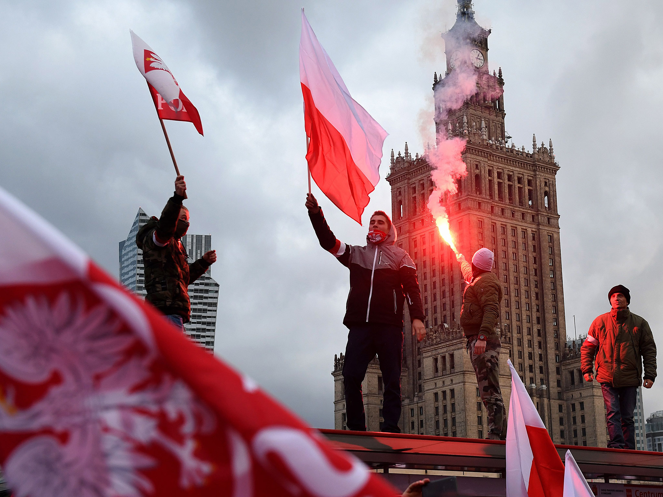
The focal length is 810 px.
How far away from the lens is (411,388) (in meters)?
77.5

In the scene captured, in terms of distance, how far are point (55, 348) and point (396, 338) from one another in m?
6.42

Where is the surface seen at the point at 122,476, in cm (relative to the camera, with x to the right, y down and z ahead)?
(-31, 34, 120)

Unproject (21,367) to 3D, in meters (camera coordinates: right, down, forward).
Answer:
(-0.47, 0.18, 1.22)

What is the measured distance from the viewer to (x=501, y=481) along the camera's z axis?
7.36 m

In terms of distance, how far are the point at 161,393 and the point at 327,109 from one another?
719 centimetres

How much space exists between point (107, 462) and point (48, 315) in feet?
0.77

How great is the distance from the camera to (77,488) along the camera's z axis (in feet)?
3.96

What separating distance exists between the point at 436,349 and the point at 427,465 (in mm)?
62646

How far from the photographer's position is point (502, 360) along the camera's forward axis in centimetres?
6290

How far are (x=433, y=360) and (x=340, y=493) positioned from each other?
68944mm

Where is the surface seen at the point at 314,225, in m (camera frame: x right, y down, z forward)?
(-0.16, -0.21, 7.46)

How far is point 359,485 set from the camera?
1195mm

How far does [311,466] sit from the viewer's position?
3.77ft

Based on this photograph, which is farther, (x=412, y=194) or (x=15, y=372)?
(x=412, y=194)

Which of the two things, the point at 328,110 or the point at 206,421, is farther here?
the point at 328,110

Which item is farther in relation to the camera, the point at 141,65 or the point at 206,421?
the point at 141,65

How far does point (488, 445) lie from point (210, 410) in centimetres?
653

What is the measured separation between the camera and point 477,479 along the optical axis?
7.29 m

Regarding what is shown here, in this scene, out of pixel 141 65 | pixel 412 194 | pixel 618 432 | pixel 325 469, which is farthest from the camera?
pixel 412 194

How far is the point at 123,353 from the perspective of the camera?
46.5 inches

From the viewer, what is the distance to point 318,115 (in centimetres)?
809

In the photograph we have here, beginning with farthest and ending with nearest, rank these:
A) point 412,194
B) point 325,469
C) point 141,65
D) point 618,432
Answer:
1. point 412,194
2. point 618,432
3. point 141,65
4. point 325,469
